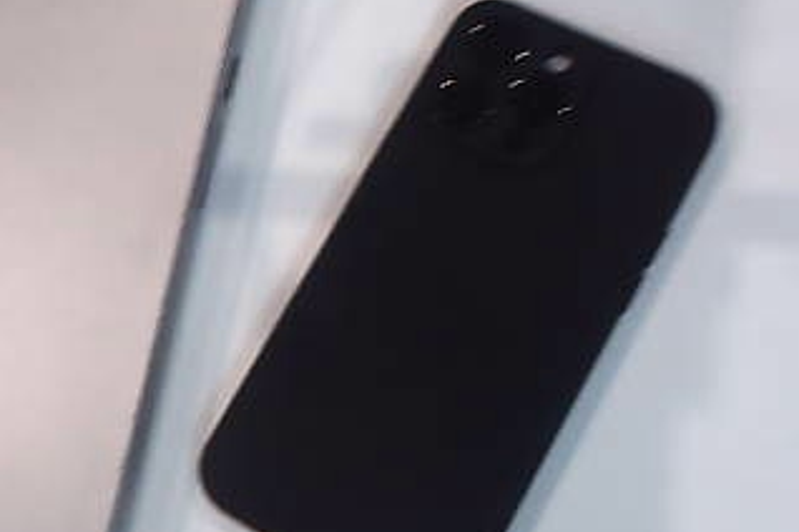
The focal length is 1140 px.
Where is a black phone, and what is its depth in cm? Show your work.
Pixel: (390, 425)
Edge pixels: (331, 231), (587, 370)
Apparent size = √((587 − 331)² + (370 − 231)²) = 291 px
Real size ≈ 7.7 cm
Depth = focal length × real size ÷ apparent size = 1140 × 7.7 ÷ 291 = 30.2 cm
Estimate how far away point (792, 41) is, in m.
0.317
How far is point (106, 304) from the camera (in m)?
0.307
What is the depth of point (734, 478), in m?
0.291
